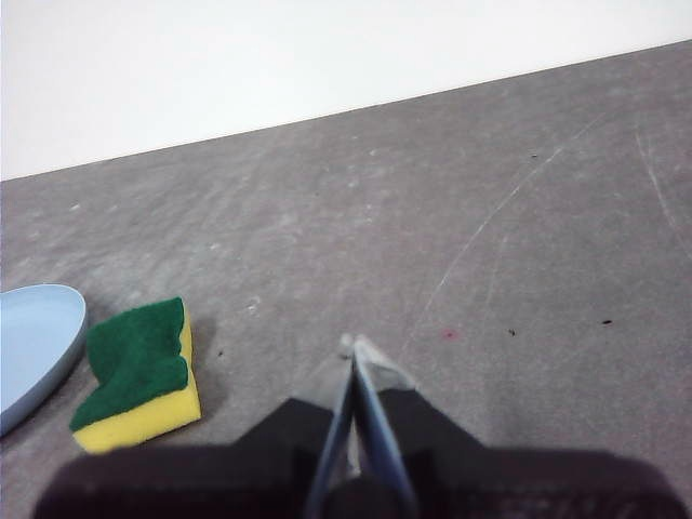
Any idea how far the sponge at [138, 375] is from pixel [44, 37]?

28.3 in

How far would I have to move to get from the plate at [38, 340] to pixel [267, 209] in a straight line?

9.5 in

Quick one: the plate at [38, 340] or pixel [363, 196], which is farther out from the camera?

pixel [363, 196]

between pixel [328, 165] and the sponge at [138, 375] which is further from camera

pixel [328, 165]

